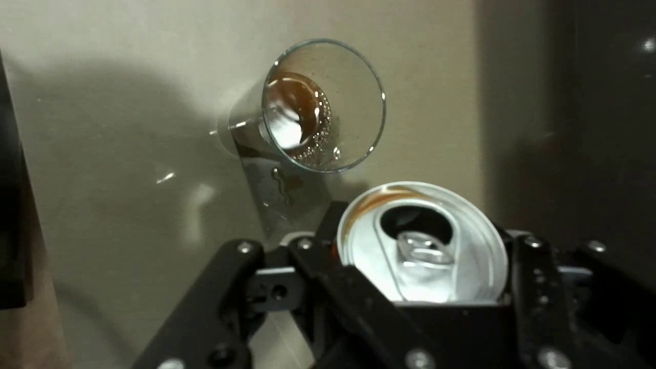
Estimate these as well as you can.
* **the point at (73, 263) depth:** 0.30 metres
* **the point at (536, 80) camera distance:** 0.48 metres
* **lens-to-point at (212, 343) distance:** 0.08 metres
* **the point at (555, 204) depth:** 0.51 metres
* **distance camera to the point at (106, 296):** 0.31 metres
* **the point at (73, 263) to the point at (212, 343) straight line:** 0.29 metres
